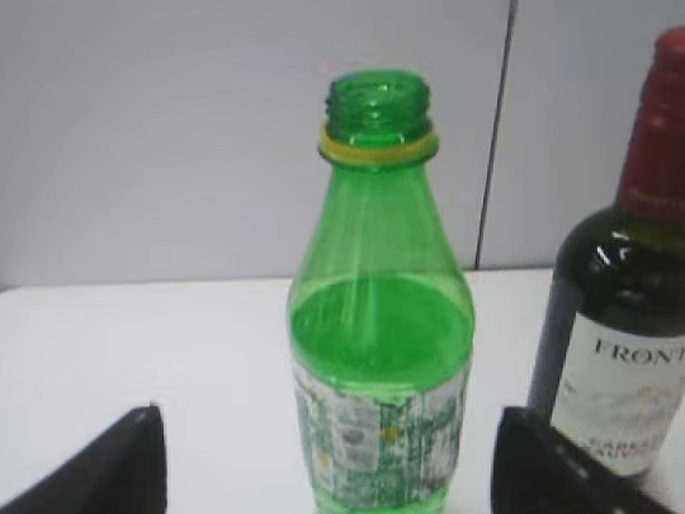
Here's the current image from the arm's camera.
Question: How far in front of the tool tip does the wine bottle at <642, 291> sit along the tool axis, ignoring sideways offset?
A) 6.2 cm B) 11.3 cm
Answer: B

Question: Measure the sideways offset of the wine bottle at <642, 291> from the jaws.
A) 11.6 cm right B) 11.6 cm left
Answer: A

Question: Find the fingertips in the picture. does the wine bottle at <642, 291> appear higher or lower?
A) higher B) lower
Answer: A

